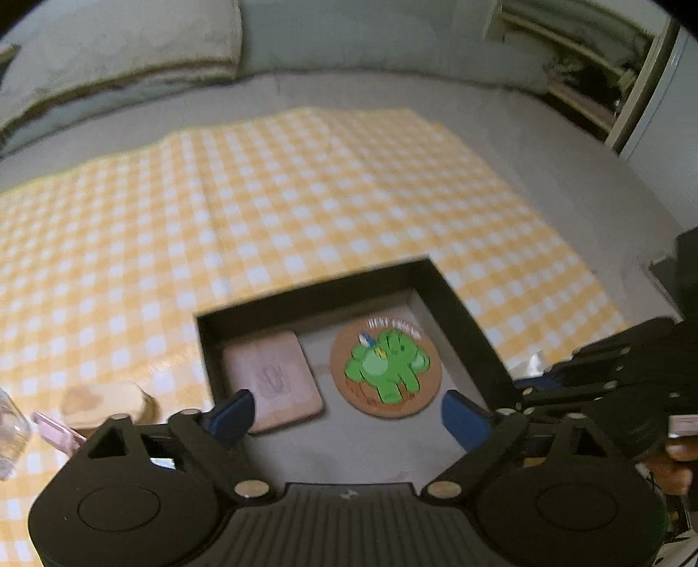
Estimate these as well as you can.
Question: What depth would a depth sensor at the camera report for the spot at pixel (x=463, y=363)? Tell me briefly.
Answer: Roughly 0.265 m.

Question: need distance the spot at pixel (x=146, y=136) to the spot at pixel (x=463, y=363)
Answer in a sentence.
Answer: That's roughly 0.656 m.

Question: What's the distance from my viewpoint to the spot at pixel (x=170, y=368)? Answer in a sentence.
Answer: It's about 0.254 m away.

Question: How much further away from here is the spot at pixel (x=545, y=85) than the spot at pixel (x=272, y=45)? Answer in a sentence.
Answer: The spot at pixel (x=545, y=85) is 0.336 m farther back.

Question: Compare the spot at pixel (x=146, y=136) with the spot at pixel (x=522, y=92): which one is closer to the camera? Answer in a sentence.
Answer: The spot at pixel (x=146, y=136) is closer to the camera.

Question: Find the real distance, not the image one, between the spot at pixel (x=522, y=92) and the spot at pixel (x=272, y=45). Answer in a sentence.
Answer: That's roughly 1.051 m.

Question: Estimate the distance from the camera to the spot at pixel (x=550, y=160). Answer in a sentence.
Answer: The camera is 0.634 m from the spot at pixel (x=550, y=160).

